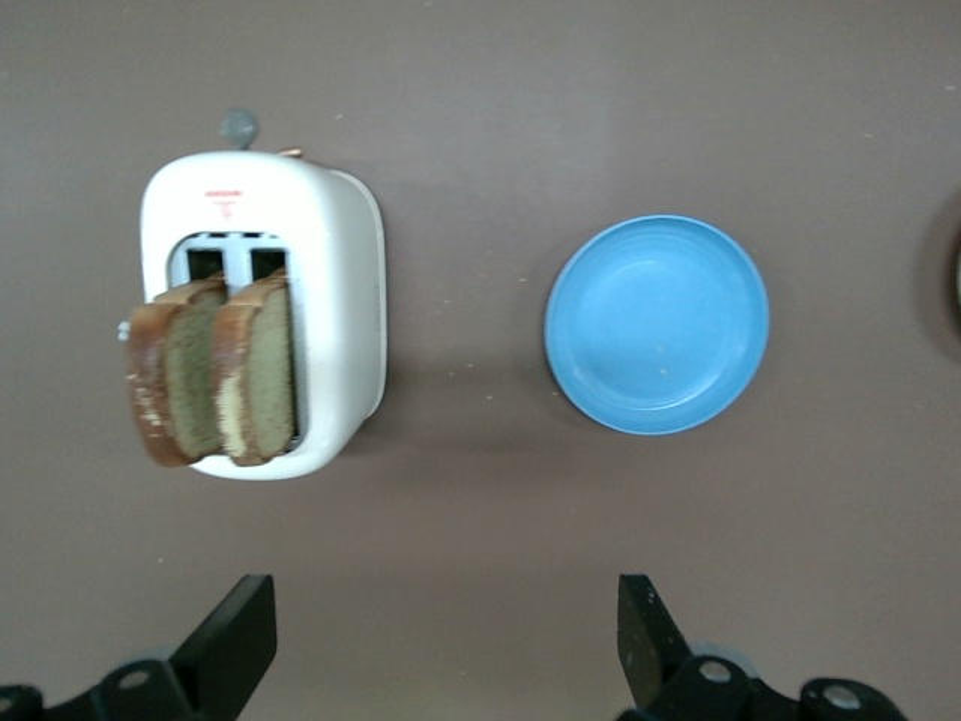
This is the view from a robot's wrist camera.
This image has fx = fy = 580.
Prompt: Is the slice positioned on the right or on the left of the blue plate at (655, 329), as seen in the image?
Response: left

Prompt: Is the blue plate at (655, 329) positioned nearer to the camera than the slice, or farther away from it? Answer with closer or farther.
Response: farther

